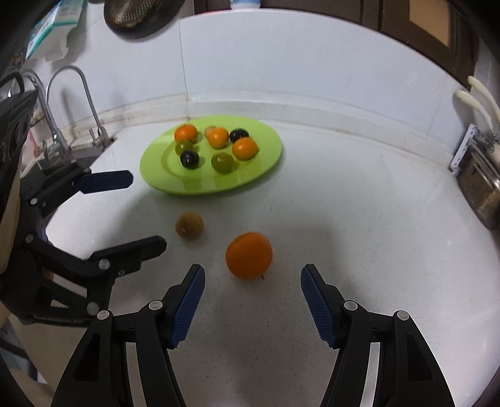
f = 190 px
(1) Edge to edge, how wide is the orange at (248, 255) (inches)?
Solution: about 1.5 in
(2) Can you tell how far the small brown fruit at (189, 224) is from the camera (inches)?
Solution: about 7.0 in
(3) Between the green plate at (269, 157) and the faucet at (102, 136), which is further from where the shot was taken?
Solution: the faucet
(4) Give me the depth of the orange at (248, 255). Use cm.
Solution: about 14.6 cm
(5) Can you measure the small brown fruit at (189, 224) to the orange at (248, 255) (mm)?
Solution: about 70 mm
